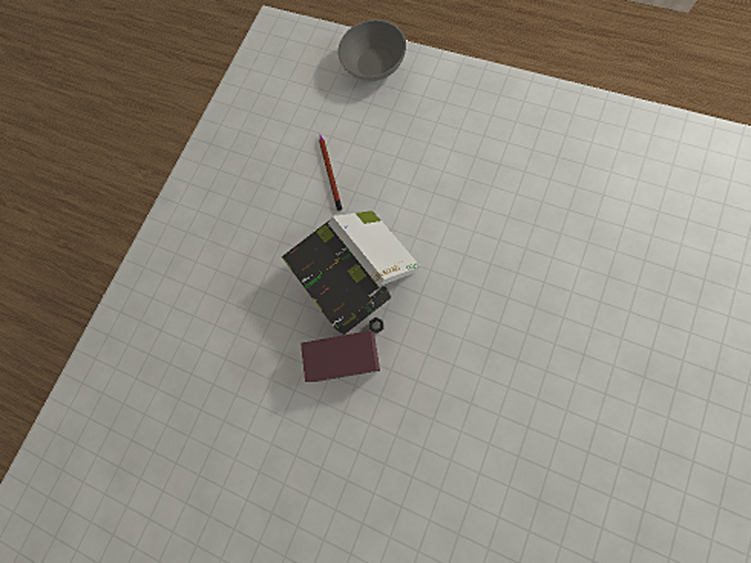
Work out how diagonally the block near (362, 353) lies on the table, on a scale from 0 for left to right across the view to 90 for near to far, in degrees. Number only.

9

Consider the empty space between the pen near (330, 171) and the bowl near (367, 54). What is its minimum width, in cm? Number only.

10

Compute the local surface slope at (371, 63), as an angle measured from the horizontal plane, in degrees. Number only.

0

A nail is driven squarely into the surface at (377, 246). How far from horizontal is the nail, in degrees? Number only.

42

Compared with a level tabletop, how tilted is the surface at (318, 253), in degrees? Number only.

0

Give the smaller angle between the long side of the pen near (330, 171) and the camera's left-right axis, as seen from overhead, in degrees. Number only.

75

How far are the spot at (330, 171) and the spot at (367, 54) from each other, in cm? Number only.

22

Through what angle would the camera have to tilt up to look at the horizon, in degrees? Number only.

74

